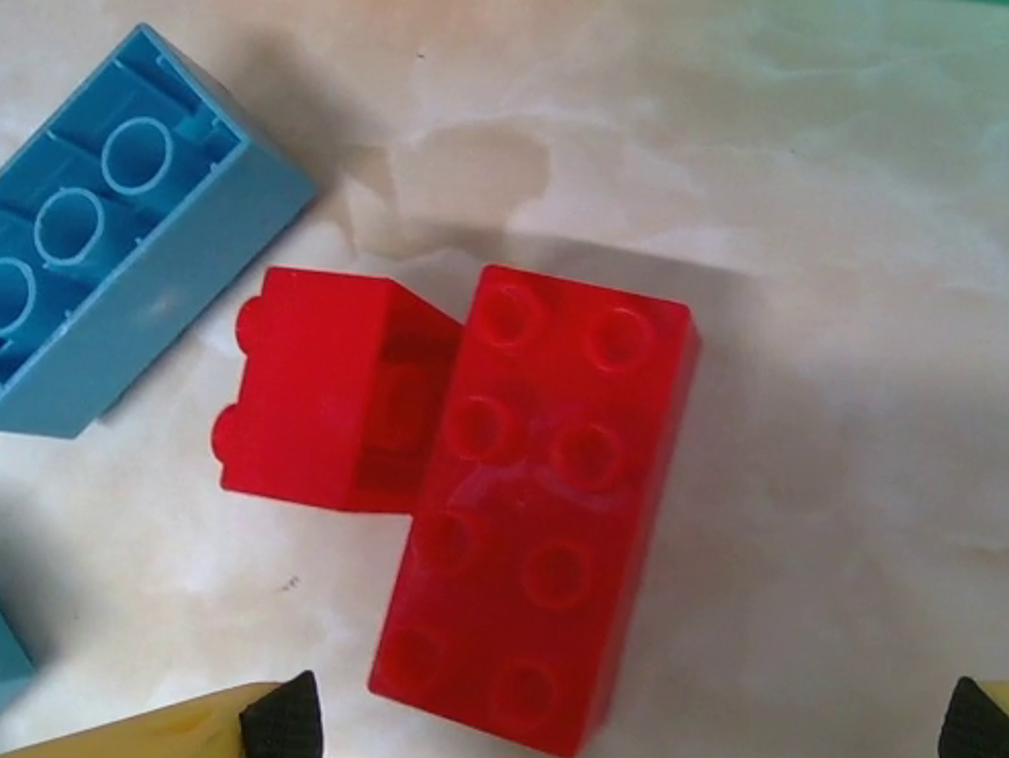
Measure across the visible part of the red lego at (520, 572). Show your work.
True size ~ 6.2 cm
Edge pixels: (479, 727), (598, 287)
Size in the image = sqrt((598 - 479)**2 + (727 - 287)**2) = 456 px
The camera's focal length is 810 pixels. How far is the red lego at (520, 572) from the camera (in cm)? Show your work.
Depth = focal length * true size / size in the image = 810 * 6.2 / 456 = 11.0 cm
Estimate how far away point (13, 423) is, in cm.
12.9
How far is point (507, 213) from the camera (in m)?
0.139
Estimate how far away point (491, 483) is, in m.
0.111
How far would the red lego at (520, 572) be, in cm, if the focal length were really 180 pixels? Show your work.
Depth = focal length * true size / size in the image = 180 * 6.2 / 456 = 2.4 cm
